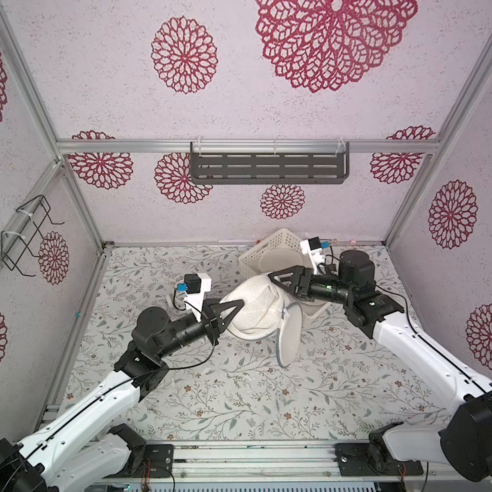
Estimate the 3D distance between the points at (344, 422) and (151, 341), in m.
0.593
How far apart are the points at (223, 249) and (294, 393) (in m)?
0.605
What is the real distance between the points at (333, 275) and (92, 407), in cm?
52.2
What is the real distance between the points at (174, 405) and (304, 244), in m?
0.559
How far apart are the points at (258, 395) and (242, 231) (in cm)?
64.7
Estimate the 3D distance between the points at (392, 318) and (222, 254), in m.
0.749
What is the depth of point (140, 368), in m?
0.563
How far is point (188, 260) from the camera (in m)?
1.189
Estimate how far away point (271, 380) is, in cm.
88.6
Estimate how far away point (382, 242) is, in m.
1.269
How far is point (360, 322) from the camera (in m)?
0.583
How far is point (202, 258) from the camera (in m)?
1.192
